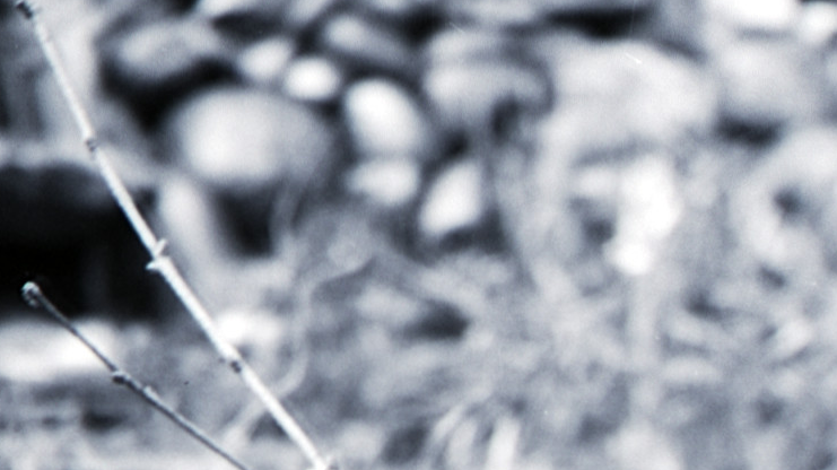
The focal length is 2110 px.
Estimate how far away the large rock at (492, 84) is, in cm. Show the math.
Edges: (421, 84), (547, 84)
True span: about 13.3 cm
Span in pixels = 547 - 421 = 126 px
Depth = focal length * true span / span in pixels = 2110 * 13.3 / 126 = 222.7 cm
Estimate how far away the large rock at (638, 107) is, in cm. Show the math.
Edges: (541, 123), (714, 123)
True span: about 18.3 cm
Span in pixels = 714 - 541 = 173 px
Depth = focal length * true span / span in pixels = 2110 * 18.3 / 173 = 223.2 cm
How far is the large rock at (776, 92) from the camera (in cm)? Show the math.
Edges: (714, 87), (828, 87)
True span: about 12.2 cm
Span in pixels = 828 - 714 = 114 px
Depth = focal length * true span / span in pixels = 2110 * 12.2 / 114 = 225.8 cm
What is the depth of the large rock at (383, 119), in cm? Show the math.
Edges: (343, 121), (430, 121)
True span: about 9.0 cm
Span in pixels = 430 - 343 = 87 px
Depth = focal length * true span / span in pixels = 2110 * 9.0 / 87 = 218.3 cm
